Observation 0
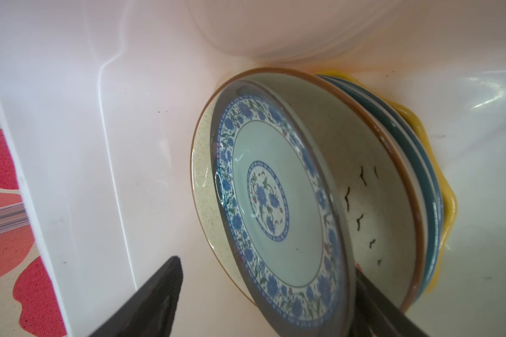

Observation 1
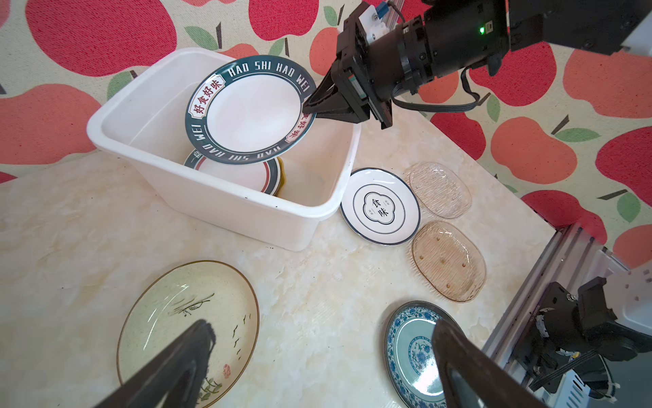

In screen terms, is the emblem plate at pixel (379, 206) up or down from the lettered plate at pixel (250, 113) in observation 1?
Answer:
down
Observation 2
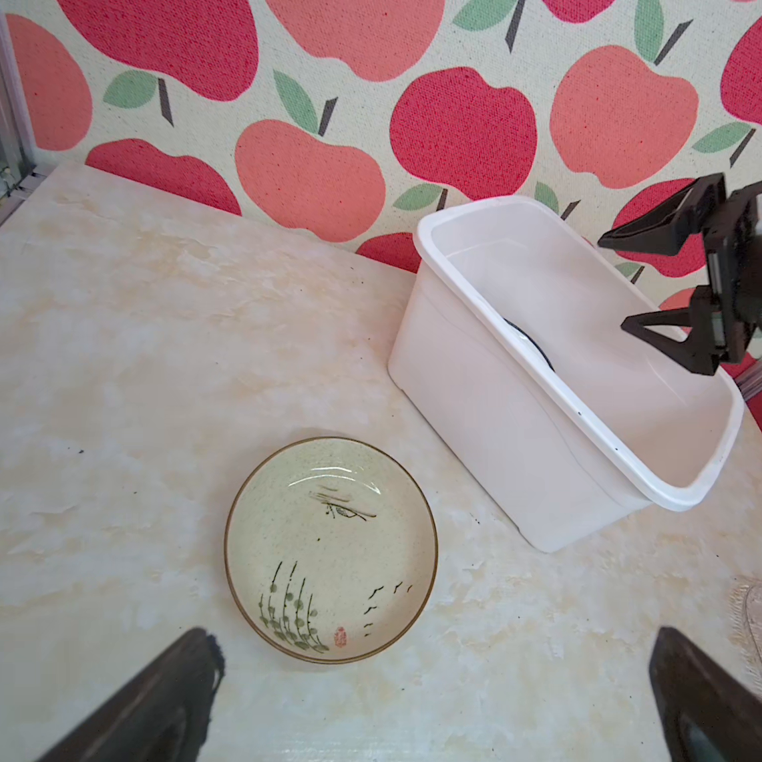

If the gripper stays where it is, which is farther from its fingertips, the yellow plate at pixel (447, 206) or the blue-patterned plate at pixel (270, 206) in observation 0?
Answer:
yellow plate
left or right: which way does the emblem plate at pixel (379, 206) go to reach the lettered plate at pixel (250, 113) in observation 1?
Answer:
left
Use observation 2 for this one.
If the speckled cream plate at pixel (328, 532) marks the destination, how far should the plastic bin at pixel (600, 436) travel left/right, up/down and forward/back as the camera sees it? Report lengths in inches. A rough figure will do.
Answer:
9 left, 3 down, 2 forward
